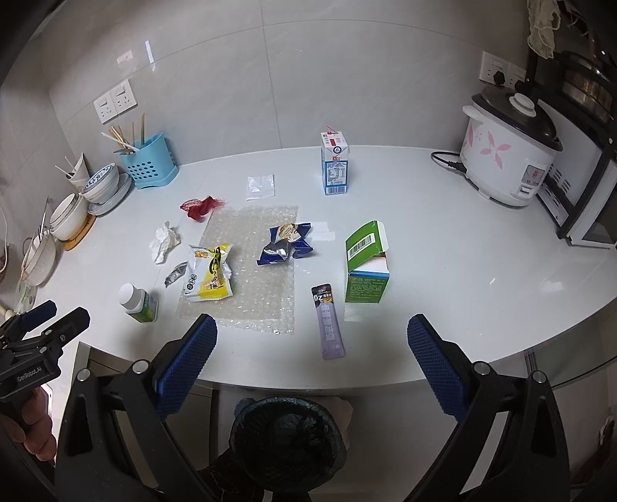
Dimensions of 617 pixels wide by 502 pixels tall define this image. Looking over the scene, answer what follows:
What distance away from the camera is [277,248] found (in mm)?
338

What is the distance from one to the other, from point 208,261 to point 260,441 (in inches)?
23.02

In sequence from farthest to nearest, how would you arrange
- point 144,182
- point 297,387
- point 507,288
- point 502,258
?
1. point 144,182
2. point 502,258
3. point 507,288
4. point 297,387

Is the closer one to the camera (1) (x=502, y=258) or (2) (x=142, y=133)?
(1) (x=502, y=258)

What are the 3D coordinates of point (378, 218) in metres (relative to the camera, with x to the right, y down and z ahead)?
(0.115, -0.059, 0.411)

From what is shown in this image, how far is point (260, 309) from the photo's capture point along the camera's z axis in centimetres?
31.8

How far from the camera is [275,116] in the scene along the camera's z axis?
50.9 cm

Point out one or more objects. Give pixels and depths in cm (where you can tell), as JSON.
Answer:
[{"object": "purple sachet", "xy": [329, 320], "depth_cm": 30.1}, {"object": "black mesh bin", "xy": [287, 436]}, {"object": "appliance rack", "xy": [585, 185]}, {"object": "small clear bag", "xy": [261, 187]}, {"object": "milk carton", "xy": [335, 161], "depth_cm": 39.9}, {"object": "rice cooker", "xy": [509, 154]}]

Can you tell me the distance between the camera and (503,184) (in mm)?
373

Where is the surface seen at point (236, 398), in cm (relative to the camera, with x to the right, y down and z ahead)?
(-37.1, 69.5, 92.9)

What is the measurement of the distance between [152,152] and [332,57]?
49.2 cm

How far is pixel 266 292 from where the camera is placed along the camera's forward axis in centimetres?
33.5

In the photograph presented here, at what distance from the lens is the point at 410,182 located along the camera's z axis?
473 millimetres

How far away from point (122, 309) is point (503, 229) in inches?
30.21

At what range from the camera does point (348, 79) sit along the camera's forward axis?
43.1 cm

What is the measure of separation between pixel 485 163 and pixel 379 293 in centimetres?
38.1

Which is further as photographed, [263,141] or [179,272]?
[263,141]

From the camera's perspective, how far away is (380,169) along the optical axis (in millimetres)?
505
